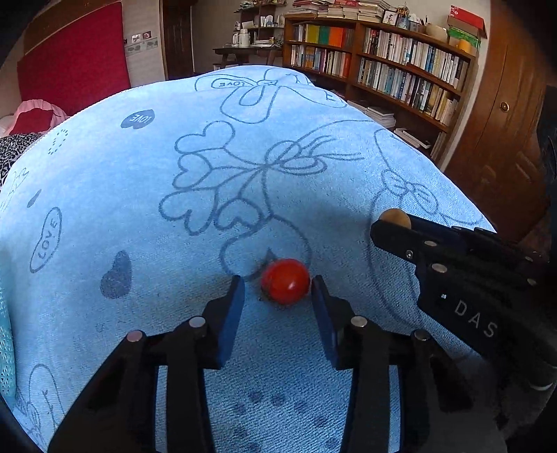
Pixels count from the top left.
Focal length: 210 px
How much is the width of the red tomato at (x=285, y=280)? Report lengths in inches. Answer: 1.0
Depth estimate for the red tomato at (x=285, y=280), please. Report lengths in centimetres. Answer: 11.1
